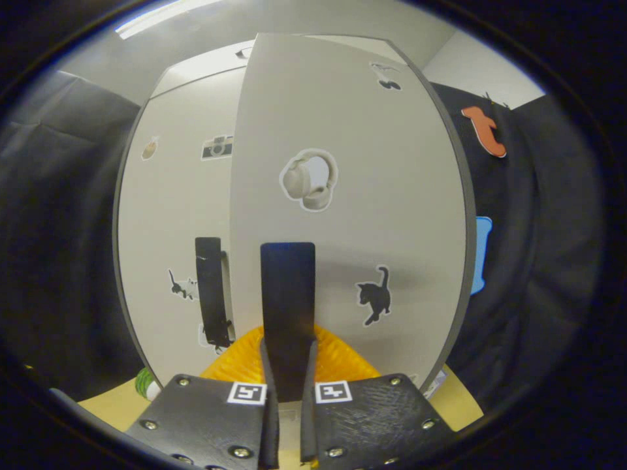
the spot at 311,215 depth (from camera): 6 inches
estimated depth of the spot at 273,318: 4 inches
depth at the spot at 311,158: 6 inches
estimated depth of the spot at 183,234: 9 inches
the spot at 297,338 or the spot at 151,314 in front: the spot at 297,338
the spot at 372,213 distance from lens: 6 inches
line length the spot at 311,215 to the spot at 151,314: 12 inches
